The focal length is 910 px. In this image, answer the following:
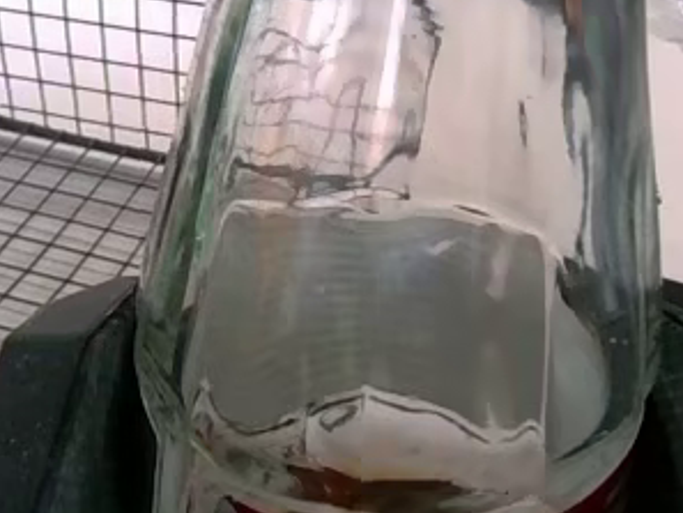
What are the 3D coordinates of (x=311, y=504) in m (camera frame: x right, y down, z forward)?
(-0.002, 0.019, 0.069)

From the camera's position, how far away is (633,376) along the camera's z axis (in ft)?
0.243

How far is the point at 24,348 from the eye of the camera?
7.6 cm

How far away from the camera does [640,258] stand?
0.075 m

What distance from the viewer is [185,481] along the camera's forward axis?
72 mm

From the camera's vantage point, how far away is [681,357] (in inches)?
3.09

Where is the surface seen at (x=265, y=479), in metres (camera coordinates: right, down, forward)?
(-0.006, 0.017, 0.069)

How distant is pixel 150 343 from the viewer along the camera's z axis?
0.075 metres

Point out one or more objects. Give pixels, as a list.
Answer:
- glass bottle (401, 378)

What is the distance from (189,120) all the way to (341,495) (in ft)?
0.106

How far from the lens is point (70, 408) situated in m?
0.070

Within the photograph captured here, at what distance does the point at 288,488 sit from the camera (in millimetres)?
69
